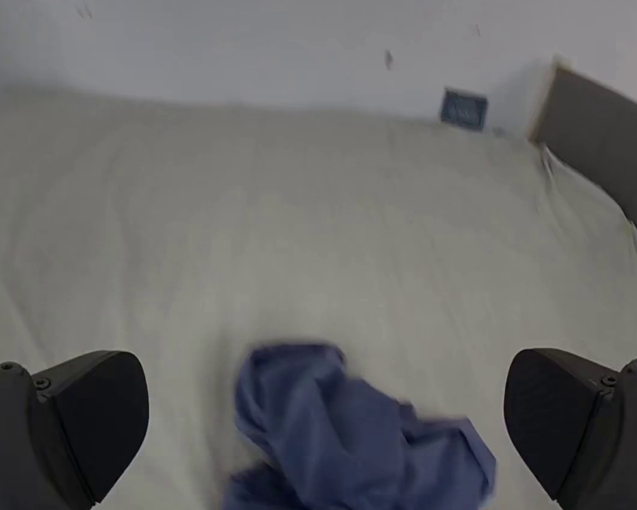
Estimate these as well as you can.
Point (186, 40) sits 82.8 centimetres from the camera.
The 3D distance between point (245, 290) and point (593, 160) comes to 97.7 centimetres.
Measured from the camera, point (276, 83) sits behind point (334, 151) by 19.3 centimetres.
